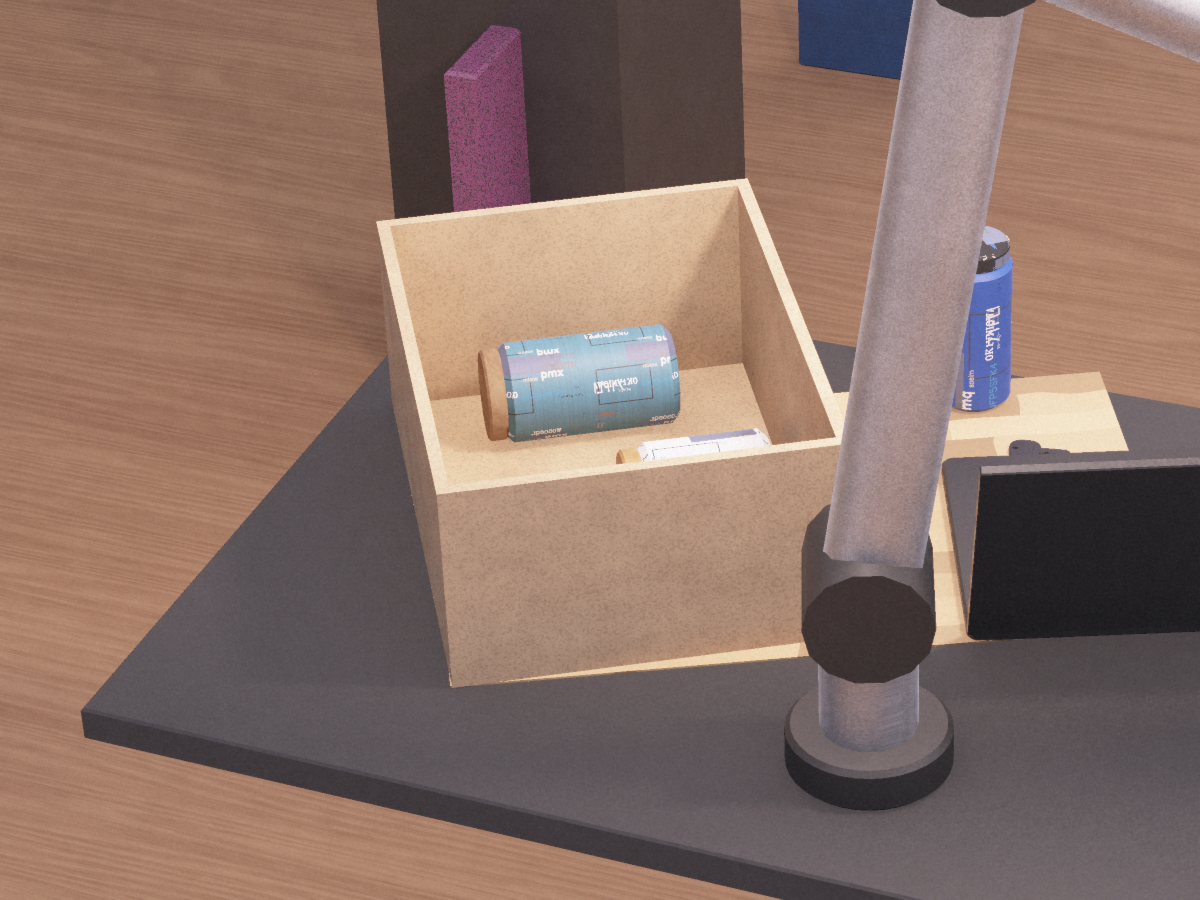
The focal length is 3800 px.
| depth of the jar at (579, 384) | 3.00 metres. |
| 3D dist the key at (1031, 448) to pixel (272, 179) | 2.24 metres. |
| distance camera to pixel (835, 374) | 3.12 metres. |
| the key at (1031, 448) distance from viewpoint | 3.00 metres. |
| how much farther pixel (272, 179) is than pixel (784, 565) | 2.31 metres. |
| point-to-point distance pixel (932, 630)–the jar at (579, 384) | 0.53 metres. |
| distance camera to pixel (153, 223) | 4.98 metres. |
